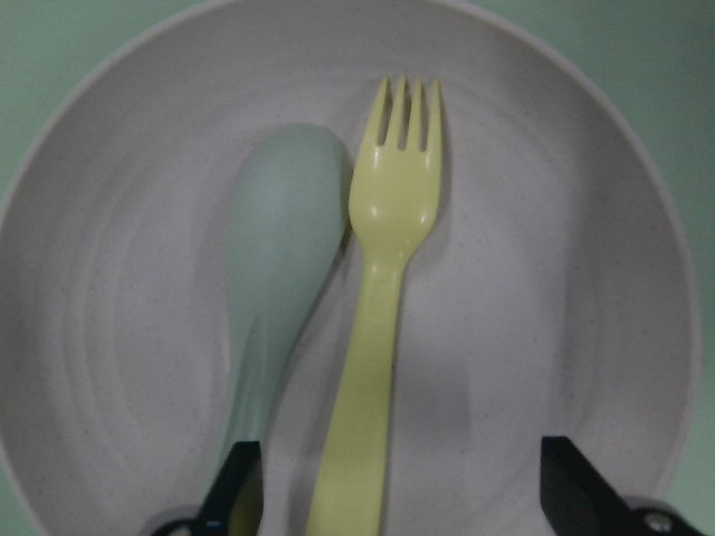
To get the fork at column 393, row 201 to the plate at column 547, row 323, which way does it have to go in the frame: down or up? Down.
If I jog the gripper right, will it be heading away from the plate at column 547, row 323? No.
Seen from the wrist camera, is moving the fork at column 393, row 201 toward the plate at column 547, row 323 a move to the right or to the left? Right.
